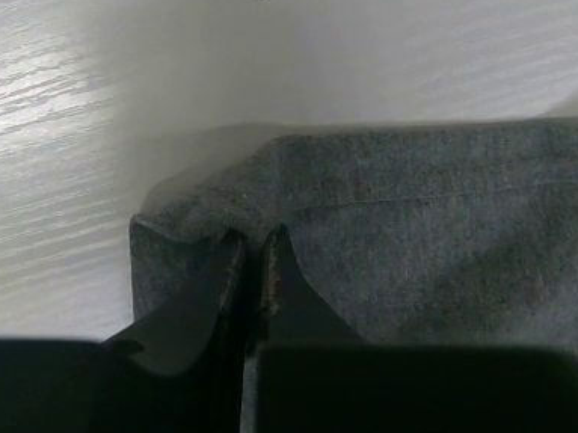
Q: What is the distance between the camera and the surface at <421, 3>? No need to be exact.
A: In this image, the depth of the surface at <421, 3> is roughly 0.15 m.
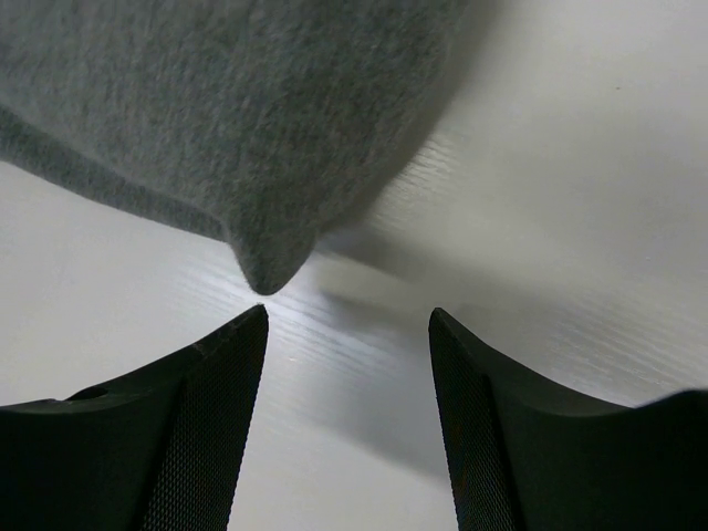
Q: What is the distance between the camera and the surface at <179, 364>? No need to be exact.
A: In this image, the depth of the surface at <179, 364> is roughly 0.09 m.
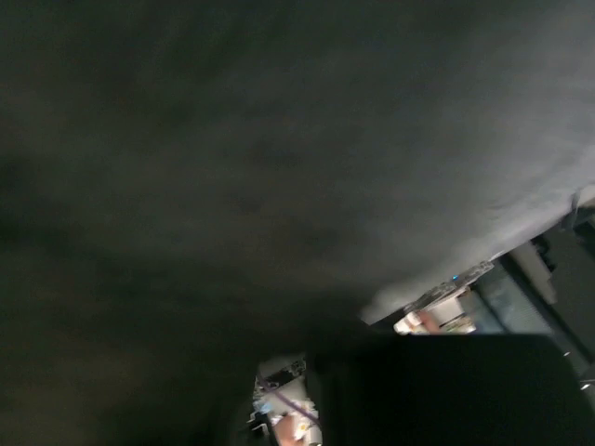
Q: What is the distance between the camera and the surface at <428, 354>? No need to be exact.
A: In this image, the depth of the surface at <428, 354> is roughly 0.03 m.
